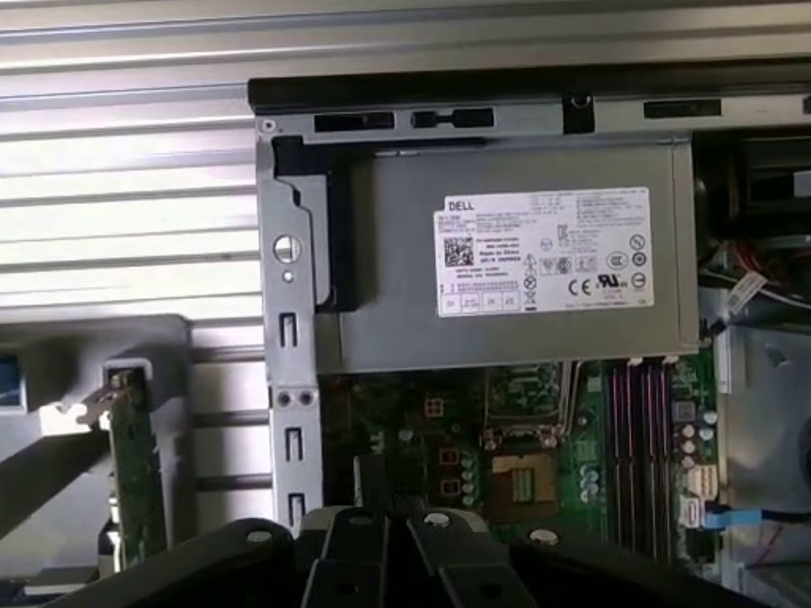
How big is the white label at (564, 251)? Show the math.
Real size ~ 7.7 cm
Edges: (437, 257), (651, 247)
Apparent size = sqrt((651 - 437)**2 + (257 - 247)**2) = 214 px
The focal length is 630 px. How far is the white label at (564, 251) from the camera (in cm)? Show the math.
Depth = focal length * real size / apparent size = 630 * 7.7 / 214 = 22.7 cm
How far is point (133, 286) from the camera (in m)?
0.378
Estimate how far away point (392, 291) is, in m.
0.221
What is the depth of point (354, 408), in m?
0.365
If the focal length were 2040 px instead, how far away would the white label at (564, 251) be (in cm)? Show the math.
Depth = focal length * real size / apparent size = 2040 * 7.7 / 214 = 73.4 cm
